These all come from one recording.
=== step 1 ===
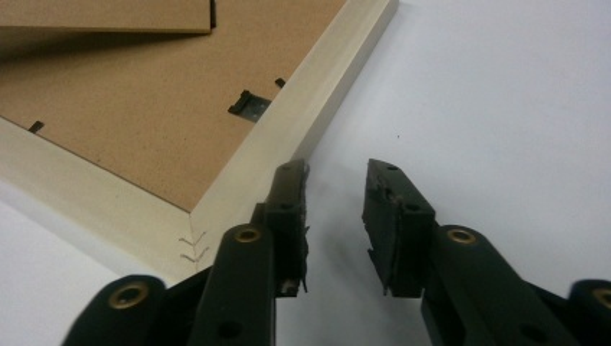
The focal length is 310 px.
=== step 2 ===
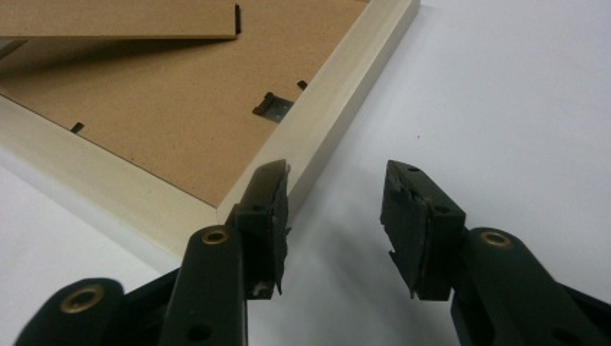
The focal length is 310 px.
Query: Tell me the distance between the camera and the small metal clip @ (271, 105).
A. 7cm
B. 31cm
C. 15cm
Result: C
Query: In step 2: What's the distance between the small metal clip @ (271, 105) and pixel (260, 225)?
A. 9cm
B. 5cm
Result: A
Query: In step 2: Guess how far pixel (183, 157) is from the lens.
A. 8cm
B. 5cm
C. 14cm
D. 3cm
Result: C
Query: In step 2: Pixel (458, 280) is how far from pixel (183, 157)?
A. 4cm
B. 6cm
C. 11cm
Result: C
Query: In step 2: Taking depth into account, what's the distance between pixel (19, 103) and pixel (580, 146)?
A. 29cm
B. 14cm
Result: A
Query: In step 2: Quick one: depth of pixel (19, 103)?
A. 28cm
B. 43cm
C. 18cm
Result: C
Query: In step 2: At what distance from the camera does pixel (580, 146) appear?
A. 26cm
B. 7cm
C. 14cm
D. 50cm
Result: C
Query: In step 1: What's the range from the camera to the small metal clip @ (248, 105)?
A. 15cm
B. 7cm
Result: A
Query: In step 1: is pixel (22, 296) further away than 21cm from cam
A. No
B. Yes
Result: A
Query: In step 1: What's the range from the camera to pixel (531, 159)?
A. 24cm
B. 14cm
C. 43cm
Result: B
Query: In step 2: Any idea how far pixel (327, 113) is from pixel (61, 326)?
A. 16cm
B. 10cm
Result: B
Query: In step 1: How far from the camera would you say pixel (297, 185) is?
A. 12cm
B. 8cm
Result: B
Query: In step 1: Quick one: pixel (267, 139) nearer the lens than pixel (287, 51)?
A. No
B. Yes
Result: B
